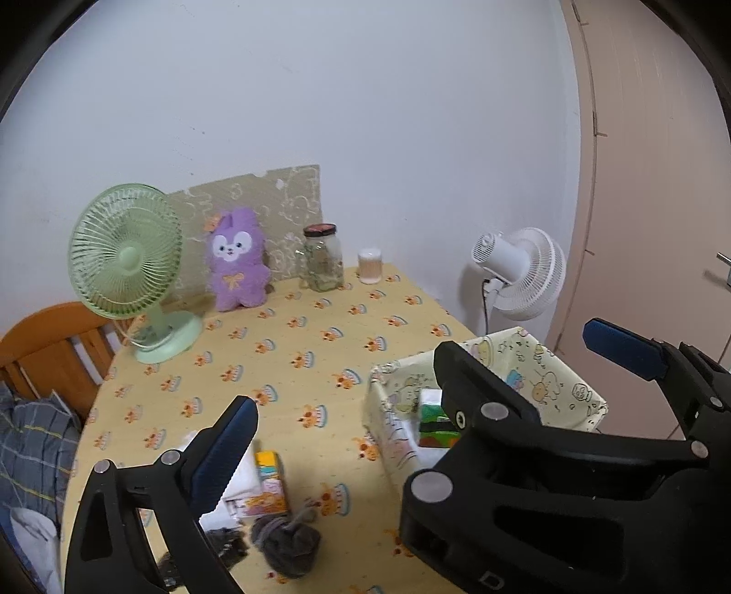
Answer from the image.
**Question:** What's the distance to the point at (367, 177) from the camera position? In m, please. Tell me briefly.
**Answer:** The point at (367, 177) sits about 0.634 m away.

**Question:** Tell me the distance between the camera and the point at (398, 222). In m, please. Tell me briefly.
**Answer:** Maybe 0.721 m.

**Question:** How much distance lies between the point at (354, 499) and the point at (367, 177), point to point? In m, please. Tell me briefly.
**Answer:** Around 0.659 m.

